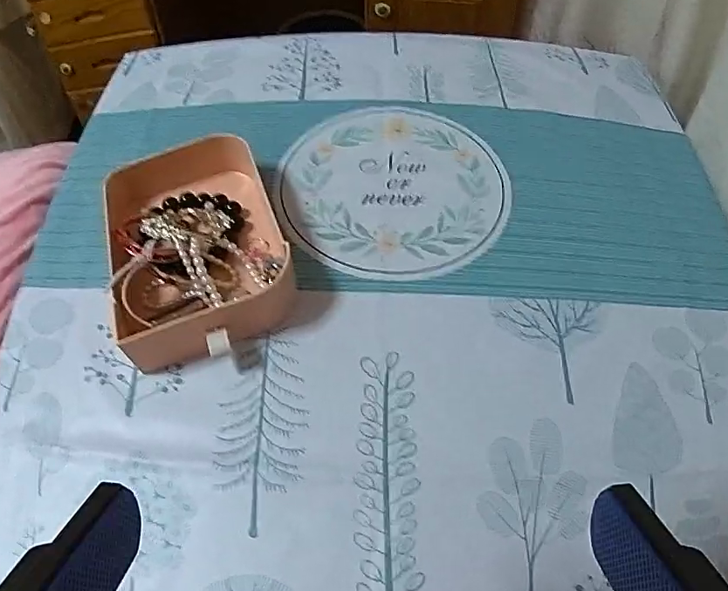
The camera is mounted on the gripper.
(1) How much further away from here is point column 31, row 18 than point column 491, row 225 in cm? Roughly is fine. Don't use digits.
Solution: Sixty-four centimetres.
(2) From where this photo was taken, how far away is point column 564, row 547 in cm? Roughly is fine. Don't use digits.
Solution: Thirty centimetres.
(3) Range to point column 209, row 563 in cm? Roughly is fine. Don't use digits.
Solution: Thirty centimetres.
